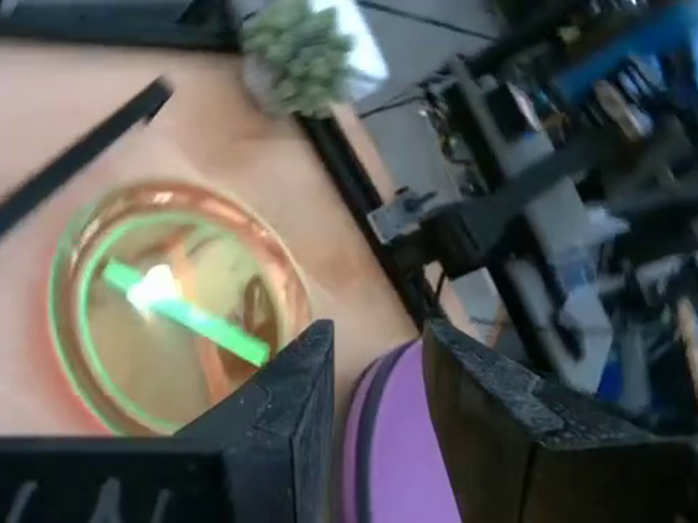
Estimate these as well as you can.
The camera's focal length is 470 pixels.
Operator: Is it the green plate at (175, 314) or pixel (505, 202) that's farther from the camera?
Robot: pixel (505, 202)
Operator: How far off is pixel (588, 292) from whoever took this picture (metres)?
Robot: I'd estimate 1.259 m.
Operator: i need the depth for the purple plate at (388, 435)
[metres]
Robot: That's 0.270 m.
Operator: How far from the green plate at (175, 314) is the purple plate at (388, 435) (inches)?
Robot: About 5.4 in apart.
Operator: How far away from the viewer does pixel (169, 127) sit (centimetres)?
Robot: 50.1 cm or so.
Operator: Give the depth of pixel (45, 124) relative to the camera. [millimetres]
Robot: Depth: 395 mm.
